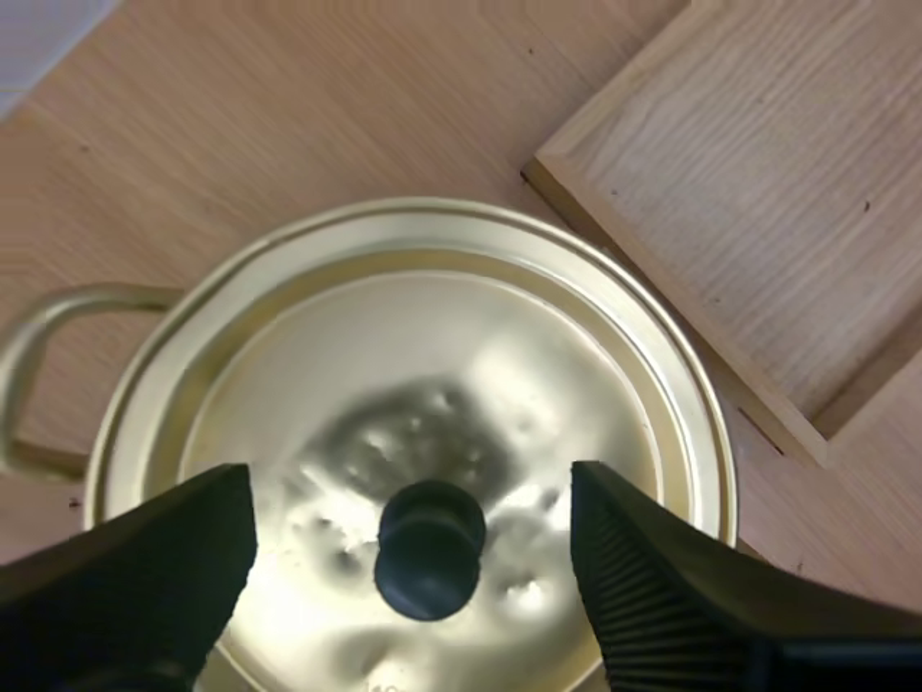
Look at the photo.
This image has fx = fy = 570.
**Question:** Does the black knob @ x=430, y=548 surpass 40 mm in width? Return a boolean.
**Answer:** false

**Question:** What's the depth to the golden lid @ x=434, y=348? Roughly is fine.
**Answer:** around 15 cm

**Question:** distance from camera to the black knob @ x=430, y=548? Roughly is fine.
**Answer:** around 11 cm

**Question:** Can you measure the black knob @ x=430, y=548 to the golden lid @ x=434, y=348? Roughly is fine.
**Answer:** around 5 cm

